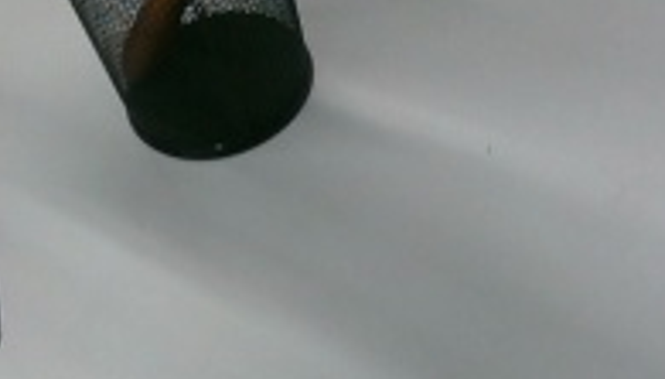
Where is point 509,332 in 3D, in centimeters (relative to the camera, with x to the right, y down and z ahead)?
(5.5, 4.4, 23.8)

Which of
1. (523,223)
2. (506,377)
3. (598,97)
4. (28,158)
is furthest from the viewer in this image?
(28,158)

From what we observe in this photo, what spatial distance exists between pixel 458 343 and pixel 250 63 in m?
0.122

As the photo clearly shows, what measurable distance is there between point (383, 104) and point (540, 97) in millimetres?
60

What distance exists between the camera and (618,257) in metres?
0.246

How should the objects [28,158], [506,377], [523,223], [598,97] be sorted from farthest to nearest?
[28,158] > [598,97] > [523,223] > [506,377]

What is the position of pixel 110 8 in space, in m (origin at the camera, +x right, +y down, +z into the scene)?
(-0.072, -0.059, 0.234)

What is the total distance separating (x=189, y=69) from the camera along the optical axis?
259 mm

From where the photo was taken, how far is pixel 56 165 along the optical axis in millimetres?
309

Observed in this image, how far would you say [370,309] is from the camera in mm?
249

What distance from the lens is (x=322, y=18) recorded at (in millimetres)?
336

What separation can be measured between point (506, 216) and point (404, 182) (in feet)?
0.127

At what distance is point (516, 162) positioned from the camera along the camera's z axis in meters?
0.274

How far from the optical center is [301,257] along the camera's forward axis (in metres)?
0.265

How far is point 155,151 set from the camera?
304 millimetres

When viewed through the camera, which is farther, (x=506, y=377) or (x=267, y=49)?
(x=267, y=49)

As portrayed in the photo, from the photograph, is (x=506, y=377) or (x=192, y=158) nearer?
(x=506, y=377)

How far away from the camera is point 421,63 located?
0.310 meters

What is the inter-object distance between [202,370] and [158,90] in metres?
0.101

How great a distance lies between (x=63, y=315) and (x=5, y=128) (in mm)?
110

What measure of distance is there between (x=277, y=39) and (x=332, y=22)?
0.212 feet

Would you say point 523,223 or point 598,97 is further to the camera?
point 598,97

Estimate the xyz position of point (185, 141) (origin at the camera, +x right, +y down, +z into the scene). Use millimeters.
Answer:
(-58, -19, 290)
